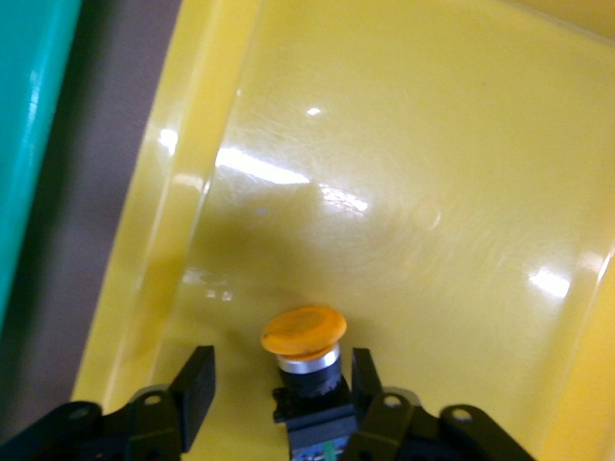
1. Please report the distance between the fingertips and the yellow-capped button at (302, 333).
17 mm
